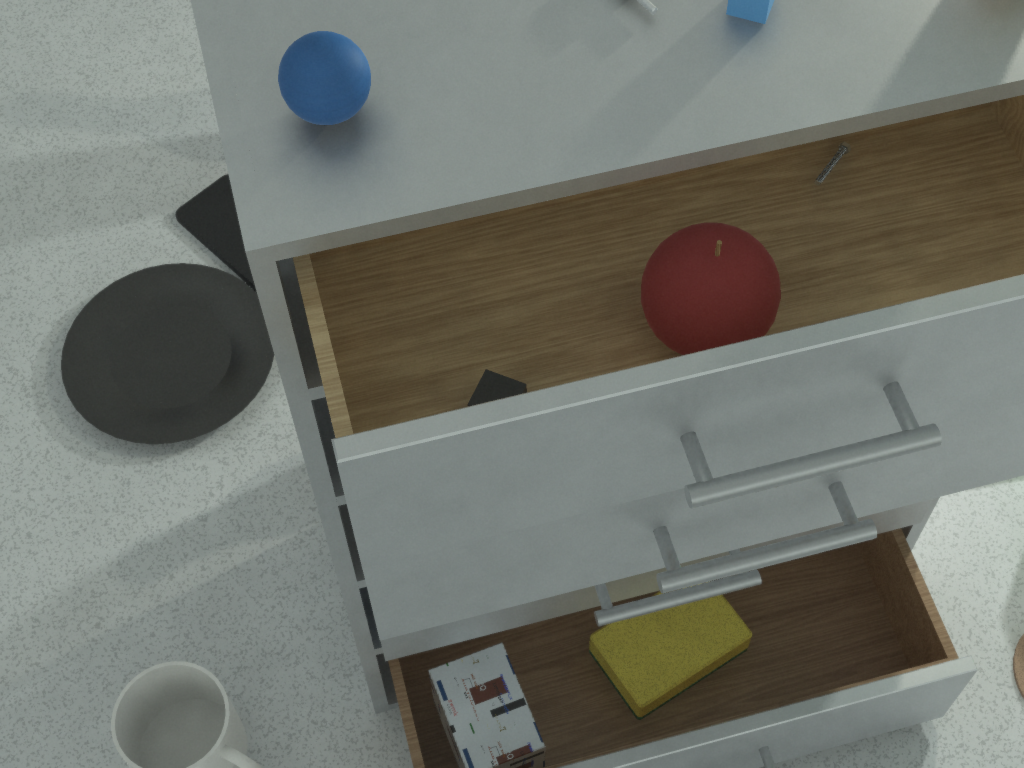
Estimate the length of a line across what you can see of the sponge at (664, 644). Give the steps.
True span ≈ 11.6 cm
Endpoints: (610, 680), (728, 603)
Span in the image = √((728 − 610)² + (680 − 603)²) = 141 px
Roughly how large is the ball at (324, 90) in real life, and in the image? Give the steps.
True span ≈ 4.2 cm
Endpoints: (324, 31), (324, 124)
Span in the image = 124 − 31 = 93 px
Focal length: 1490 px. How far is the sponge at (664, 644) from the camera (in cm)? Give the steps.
Distance = focal length × true span / span in the image = 1490 × 11.6 / 141 = 122.6 cm
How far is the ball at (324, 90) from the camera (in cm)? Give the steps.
Distance = focal length × true span / span in the image = 1490 × 4.2 / 93 = 67.3 cm
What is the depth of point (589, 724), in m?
1.20
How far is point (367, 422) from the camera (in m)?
0.76
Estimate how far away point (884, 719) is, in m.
1.15
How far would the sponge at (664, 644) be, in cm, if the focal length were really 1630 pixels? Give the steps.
Distance = focal length × true span / span in the image = 1630 × 11.6 / 141 = 134.1 cm
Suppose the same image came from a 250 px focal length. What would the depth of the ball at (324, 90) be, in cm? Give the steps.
Distance = focal length × true span / span in the image = 250 × 4.2 / 93 = 11.3 cm
